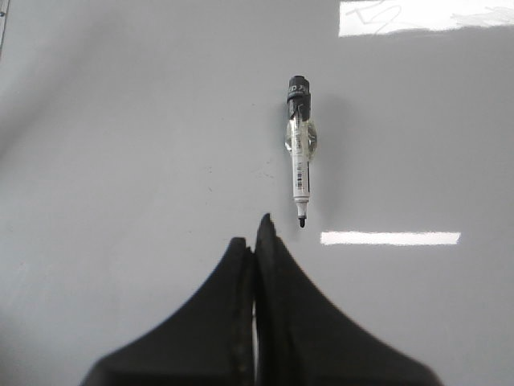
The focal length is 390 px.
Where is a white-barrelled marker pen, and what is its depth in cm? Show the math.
Location: (299, 152)
Opposite edges: (301, 75), (301, 227)
Apparent span = 227 - 75 = 152 px
True span ≈ 13.1 cm
Depth = focal length * true span / apparent span = 390 * 13.1 / 152 = 33.6 cm
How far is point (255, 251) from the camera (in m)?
0.123
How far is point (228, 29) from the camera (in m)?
0.408
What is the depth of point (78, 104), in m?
0.402
